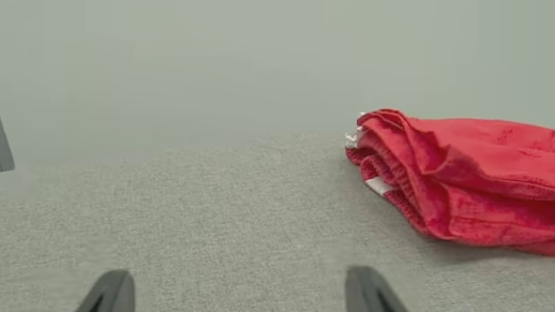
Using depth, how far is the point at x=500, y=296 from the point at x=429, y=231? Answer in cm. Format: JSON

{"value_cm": 5.4}

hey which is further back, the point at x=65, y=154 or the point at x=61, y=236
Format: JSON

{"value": "point at x=65, y=154"}

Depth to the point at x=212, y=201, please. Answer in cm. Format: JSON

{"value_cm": 36.2}

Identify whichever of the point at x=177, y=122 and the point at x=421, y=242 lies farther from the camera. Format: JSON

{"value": "point at x=177, y=122"}

